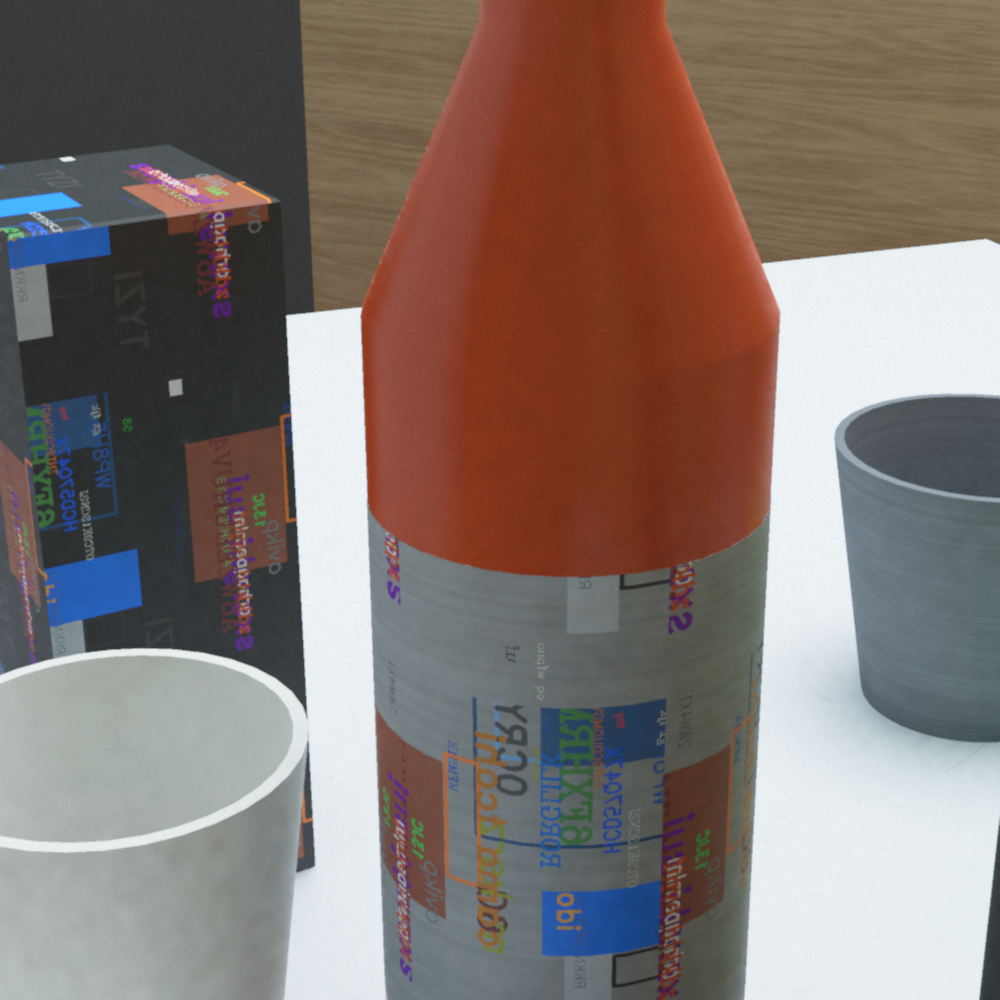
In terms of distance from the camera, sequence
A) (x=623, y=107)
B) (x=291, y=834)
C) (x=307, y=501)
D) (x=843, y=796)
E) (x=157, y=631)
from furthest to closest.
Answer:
(x=307, y=501)
(x=843, y=796)
(x=157, y=631)
(x=291, y=834)
(x=623, y=107)

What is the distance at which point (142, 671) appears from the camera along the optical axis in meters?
0.42

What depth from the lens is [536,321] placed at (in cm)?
30.9

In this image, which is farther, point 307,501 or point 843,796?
point 307,501

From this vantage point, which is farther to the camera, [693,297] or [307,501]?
[307,501]

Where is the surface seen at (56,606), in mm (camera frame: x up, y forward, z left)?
(-25, 443, 104)

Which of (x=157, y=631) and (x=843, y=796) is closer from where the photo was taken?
(x=157, y=631)

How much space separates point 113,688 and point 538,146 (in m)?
0.17

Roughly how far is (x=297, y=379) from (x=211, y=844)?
0.54 meters

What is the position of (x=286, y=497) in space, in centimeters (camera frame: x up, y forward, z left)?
(0.1, 46.5, 5.3)

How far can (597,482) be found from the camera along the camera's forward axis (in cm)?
31.5

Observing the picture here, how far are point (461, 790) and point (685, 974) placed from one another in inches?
2.34

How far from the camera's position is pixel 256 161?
1689 millimetres

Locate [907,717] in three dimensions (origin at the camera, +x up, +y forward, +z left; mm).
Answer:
(-66, 573, -124)

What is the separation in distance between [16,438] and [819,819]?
0.24 m

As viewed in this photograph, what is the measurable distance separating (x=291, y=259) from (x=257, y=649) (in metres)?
1.29

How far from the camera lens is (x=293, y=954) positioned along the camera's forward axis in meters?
0.47

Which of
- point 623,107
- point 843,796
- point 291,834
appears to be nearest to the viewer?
point 623,107

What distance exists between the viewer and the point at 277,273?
17.44 inches

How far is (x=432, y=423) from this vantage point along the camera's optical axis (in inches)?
12.62

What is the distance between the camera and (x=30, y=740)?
0.41 meters

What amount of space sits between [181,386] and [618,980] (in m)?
0.17

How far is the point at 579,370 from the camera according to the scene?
1.010 feet
